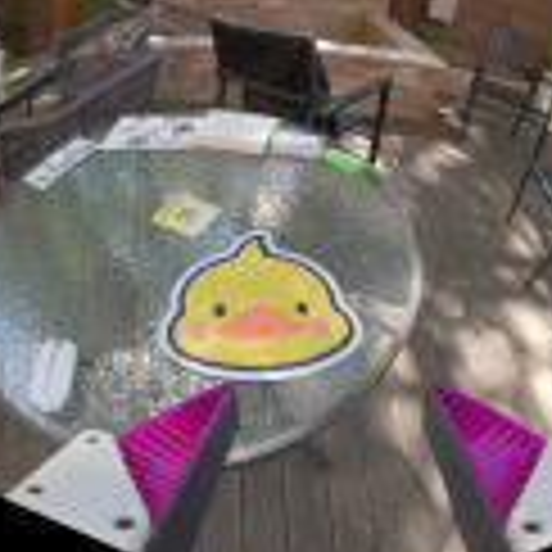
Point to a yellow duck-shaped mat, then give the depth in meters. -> (260, 309), 0.51 meters
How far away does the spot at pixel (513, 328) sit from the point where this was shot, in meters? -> 1.37 meters
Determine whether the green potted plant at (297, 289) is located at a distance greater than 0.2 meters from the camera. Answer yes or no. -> I can't tell, because I don't see any green potted plant.
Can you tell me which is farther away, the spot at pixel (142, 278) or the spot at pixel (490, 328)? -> the spot at pixel (490, 328)
